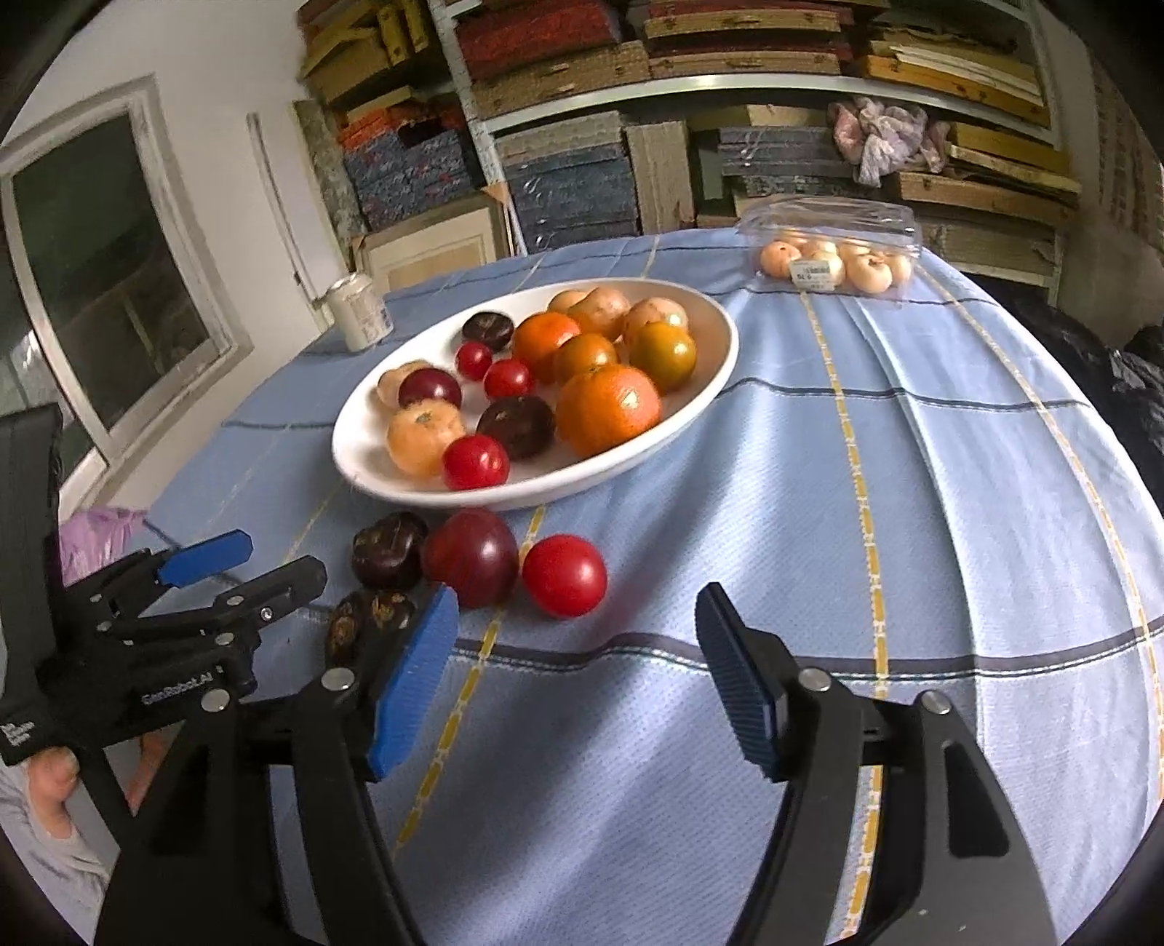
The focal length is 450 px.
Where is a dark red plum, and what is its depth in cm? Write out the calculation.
Position in the image: (470, 557)
Endpoints: (440, 525), (512, 589)
Size in the image = √((512 - 440)² + (589 - 525)²) = 96 px
True size ≈ 3.8 cm
Depth = focal length · true size / size in the image = 450 · 3.8 / 96 = 17.8 cm
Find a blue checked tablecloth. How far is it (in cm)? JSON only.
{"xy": [945, 509], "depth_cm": 15.2}
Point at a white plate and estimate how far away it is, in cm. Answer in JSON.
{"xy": [717, 364], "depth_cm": 22.1}
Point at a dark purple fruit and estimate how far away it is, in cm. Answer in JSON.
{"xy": [388, 549], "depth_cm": 19.0}
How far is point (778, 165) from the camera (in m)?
0.932
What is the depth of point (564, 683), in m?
0.148
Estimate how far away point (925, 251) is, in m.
0.370
